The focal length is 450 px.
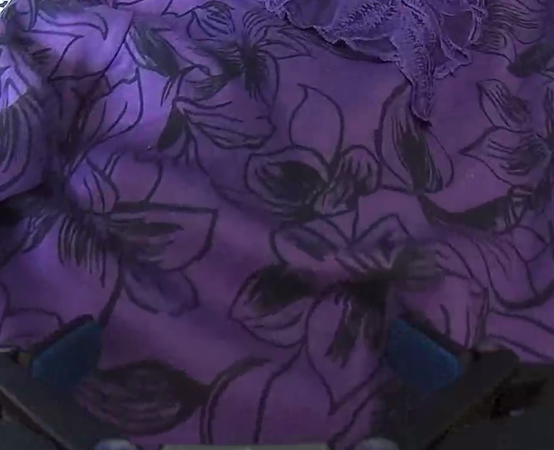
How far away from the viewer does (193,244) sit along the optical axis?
0.175 m

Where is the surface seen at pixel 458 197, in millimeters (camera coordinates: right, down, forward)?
(87, -13, 200)

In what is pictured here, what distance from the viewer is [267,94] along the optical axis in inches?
8.54

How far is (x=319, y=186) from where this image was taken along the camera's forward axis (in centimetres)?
18.2

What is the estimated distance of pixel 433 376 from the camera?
0.330 feet

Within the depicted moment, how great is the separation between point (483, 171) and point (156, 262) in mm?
165

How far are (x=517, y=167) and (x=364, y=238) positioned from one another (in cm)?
11.0

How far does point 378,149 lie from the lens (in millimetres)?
200

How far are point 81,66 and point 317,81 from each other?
4.85 inches

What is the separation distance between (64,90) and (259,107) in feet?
0.337

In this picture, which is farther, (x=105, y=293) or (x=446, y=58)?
(x=446, y=58)

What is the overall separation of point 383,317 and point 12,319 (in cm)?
13.6

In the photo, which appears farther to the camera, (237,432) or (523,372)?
(237,432)

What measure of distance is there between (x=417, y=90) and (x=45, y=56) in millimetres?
195

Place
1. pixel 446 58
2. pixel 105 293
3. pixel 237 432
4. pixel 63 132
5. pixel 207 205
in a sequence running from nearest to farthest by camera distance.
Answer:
pixel 237 432 < pixel 105 293 < pixel 207 205 < pixel 63 132 < pixel 446 58

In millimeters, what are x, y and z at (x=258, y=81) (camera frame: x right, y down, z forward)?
(-9, -76, 226)

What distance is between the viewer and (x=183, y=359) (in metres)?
0.150

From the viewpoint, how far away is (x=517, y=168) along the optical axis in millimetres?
211

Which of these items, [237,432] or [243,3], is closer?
[237,432]

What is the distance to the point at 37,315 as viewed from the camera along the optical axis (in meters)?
0.152

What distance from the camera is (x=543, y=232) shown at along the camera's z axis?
185mm

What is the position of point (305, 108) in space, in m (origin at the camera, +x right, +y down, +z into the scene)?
(0.013, -0.054, 0.201)

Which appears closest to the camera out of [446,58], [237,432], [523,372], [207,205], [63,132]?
[523,372]
